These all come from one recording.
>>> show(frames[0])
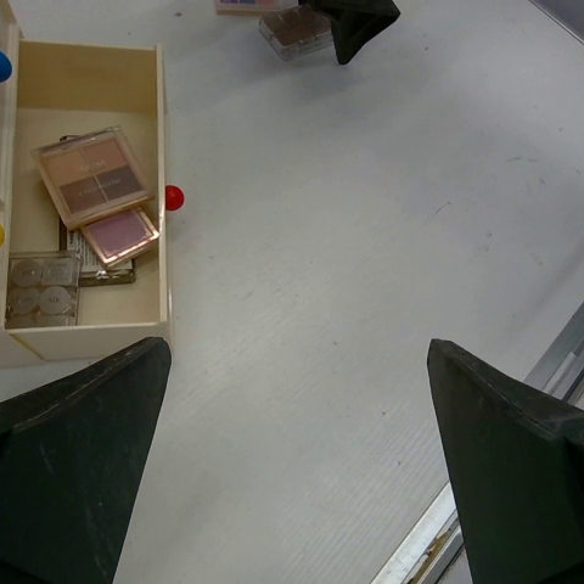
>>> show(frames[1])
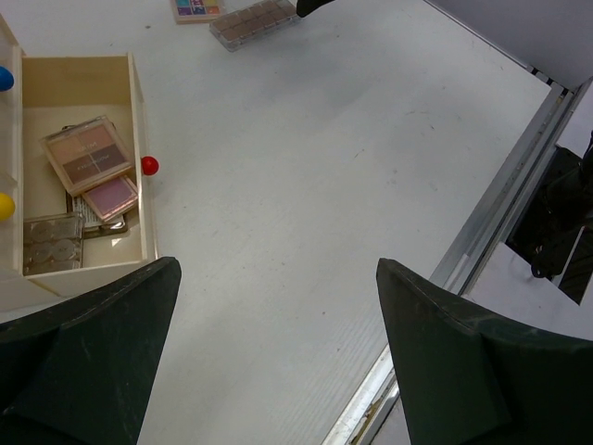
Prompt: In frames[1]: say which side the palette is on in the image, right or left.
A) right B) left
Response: B)

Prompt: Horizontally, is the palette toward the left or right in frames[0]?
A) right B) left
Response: B)

